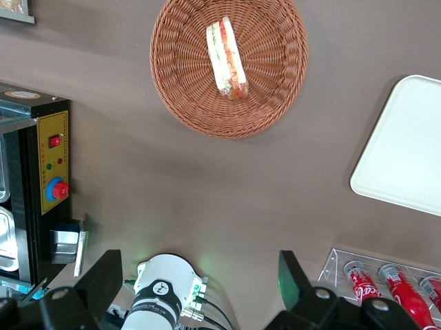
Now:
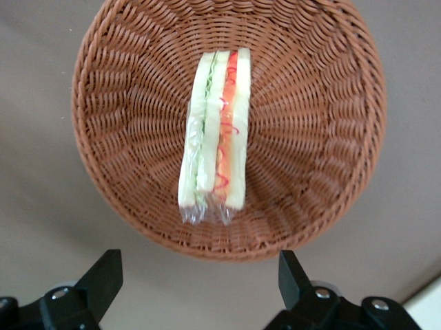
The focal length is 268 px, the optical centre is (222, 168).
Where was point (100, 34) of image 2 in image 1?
[158, 36]
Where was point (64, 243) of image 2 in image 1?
[163, 170]
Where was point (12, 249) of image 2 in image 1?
[135, 186]
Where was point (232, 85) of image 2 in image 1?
[225, 35]
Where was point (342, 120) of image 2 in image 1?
[286, 33]
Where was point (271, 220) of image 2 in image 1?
[271, 104]
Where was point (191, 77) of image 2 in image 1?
[204, 42]
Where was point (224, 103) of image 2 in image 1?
[224, 43]
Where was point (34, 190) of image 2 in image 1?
[139, 142]
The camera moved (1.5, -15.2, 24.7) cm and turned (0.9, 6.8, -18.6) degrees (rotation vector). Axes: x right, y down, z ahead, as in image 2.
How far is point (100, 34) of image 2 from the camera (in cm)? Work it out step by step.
Same point in image 1: (158, 36)
Lens distortion: small
With the camera's turn undone = (158, 36) rotated by (-0.9, -6.8, 18.6) degrees = (171, 19)
Parallax in x = 171 - 100 = 71 px
Pixels from centre = 171 - 222 = -51 px
Depth = (focal length * move right - pixels from centre * move ahead) / parallax = (268 * 1.5 - (-51) * 24.7) / 71 = (402 - (-1259.7)) / 71 = 1661.7 / 71 = 23.4 cm
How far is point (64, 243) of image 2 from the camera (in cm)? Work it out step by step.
Same point in image 1: (163, 170)
Lens distortion: small
With the camera's turn undone = (163, 170) rotated by (-0.9, -6.8, 18.6) degrees = (131, 149)
Parallax in y = 149 - 243 = -94 px
Pixels from centre = 149 - 168 = -19 px
Depth = (focal length * move down - pixels from centre * move ahead) / parallax = (268 * (-15.2) - (-19) * 24.7) / (-94) = (-4073.6 - (-469.3)) / (-94) = -3604.3 / (-94) = 38.3 cm
